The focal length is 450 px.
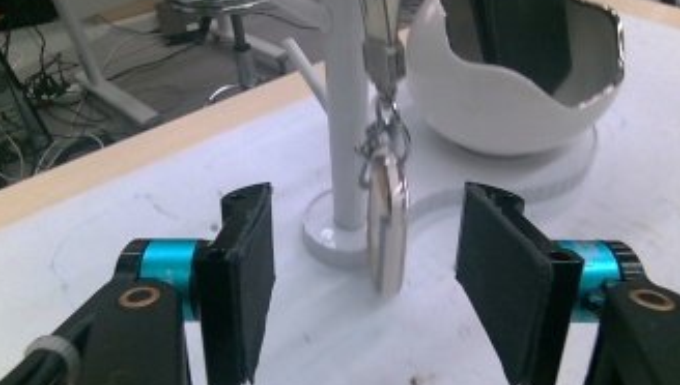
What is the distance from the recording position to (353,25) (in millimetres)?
192

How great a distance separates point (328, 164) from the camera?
0.33m

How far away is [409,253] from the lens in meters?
0.27

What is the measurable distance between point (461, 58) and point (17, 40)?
7.982 feet

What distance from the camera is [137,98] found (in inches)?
65.06

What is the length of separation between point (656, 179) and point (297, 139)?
0.840 ft

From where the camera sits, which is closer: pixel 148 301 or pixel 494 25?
pixel 148 301

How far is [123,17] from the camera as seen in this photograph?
217.8 centimetres

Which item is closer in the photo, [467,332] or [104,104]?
[467,332]

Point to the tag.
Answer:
(388, 232)

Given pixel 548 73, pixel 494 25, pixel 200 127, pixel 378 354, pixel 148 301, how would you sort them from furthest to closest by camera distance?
pixel 200 127
pixel 548 73
pixel 494 25
pixel 378 354
pixel 148 301

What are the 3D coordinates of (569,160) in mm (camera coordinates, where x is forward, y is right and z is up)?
(309, 155, 21)

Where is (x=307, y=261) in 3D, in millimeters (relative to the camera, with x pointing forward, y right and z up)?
(265, -19, -41)

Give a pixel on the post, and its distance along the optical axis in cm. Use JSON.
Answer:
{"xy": [349, 123], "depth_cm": 22.1}

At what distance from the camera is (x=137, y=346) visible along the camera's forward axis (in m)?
0.06

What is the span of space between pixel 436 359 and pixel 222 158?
8.38 inches

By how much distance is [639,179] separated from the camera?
314 mm

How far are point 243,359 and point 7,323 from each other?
0.753ft

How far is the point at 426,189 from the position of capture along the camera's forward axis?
291 mm
